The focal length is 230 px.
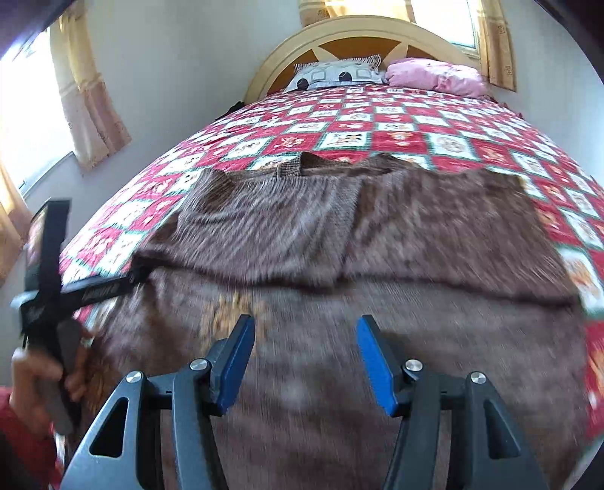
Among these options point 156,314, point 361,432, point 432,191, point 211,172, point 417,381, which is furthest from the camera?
point 211,172

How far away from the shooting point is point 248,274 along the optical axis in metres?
0.174

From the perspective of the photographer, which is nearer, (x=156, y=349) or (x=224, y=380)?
(x=224, y=380)

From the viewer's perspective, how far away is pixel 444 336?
107mm

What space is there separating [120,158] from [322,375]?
5.539 feet

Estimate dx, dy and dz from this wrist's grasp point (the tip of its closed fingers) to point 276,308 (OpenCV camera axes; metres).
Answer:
(-0.020, -0.004, 0.022)

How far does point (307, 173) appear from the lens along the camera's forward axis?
0.917 ft

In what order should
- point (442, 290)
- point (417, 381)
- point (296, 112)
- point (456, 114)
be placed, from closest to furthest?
point (417, 381) → point (442, 290) → point (456, 114) → point (296, 112)

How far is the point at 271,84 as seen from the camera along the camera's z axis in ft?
4.587

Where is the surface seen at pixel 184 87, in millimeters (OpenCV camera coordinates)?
(-1022, -1463, 1372)

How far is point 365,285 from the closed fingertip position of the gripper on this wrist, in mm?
47

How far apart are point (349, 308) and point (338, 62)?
5.079 ft

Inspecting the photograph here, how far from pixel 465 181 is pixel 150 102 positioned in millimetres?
1935

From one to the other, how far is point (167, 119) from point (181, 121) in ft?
0.493

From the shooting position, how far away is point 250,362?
0.414 feet

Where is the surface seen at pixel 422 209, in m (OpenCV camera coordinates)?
(0.102, -0.043, 0.179)

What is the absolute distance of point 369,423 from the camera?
0.291 feet

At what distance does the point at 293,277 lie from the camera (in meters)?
0.162

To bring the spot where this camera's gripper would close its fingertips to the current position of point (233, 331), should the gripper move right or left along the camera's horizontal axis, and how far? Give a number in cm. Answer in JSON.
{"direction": "left", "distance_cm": 3.2}

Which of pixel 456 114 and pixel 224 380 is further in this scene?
pixel 456 114

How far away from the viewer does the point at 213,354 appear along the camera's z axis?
8.1 centimetres

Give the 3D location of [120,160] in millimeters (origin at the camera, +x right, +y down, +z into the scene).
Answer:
(-1196, -648, 1060)

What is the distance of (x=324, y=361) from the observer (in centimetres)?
11.9

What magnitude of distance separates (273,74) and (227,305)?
185.2 cm

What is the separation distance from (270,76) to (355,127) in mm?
1511

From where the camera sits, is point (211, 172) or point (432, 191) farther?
point (211, 172)

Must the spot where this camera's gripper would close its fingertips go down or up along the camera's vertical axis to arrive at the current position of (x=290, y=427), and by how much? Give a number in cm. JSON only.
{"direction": "down", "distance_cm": 4.9}
